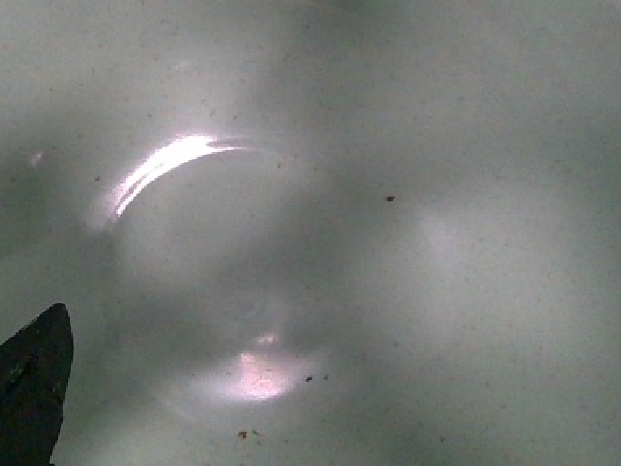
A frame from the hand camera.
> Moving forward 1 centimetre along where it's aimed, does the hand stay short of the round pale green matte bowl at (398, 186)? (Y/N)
Y
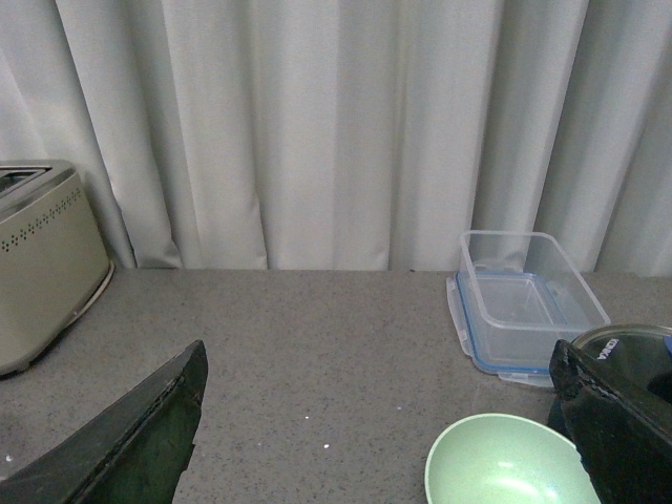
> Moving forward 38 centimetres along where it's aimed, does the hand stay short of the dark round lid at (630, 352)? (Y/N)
N
